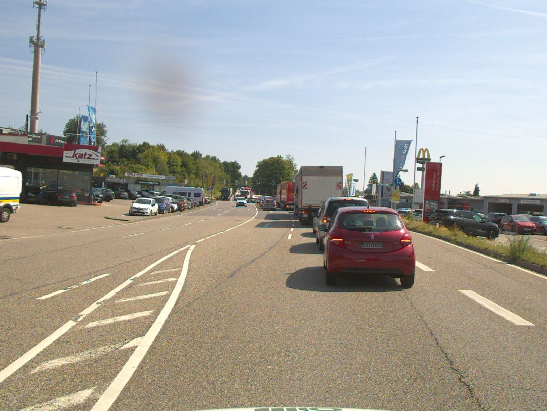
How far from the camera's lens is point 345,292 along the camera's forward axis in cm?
977

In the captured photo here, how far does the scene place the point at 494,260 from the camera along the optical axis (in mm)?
16091

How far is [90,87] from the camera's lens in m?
59.7

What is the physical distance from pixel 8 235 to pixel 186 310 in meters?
17.8

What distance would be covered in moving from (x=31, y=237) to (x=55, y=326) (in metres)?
17.2

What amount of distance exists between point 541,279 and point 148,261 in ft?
30.5

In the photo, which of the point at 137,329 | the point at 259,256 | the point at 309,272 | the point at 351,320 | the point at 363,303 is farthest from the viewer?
the point at 259,256

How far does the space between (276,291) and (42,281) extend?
4544mm

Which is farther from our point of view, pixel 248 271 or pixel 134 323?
pixel 248 271

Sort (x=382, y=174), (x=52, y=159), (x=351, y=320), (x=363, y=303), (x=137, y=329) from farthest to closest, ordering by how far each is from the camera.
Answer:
(x=382, y=174) > (x=52, y=159) > (x=363, y=303) > (x=351, y=320) > (x=137, y=329)

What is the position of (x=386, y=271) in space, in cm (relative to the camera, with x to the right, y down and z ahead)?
(206, 114, 1005)

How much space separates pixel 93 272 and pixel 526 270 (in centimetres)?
1019

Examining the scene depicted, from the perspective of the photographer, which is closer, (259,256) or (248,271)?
(248,271)

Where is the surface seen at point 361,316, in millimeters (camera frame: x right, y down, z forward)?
(1211, 1460, 7630)

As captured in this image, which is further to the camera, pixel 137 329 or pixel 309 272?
pixel 309 272

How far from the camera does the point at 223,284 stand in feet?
34.4

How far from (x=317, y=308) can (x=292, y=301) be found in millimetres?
597

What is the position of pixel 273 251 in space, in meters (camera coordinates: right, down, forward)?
(0.00, 1.39, 17.53)

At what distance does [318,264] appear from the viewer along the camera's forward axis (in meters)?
13.9

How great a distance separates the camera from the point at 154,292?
9434 mm

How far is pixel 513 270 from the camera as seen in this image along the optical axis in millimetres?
13613

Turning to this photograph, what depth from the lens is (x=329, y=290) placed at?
32.8 feet

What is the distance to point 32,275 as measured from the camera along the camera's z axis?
37.1 feet
